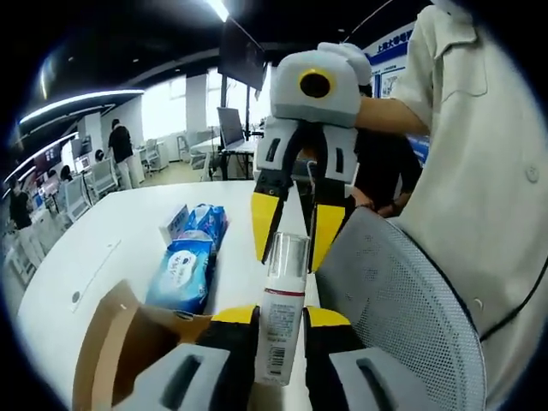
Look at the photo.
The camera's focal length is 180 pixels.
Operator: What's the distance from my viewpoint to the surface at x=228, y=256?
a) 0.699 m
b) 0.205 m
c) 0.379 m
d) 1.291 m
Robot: c)
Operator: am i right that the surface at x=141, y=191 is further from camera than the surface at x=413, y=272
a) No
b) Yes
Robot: b)
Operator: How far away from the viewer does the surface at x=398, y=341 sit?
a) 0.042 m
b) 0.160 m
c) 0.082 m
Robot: b)
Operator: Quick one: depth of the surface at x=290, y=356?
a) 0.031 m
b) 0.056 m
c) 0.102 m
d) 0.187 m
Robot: c)
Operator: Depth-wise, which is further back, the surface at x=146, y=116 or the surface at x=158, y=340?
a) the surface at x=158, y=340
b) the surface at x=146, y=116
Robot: b)
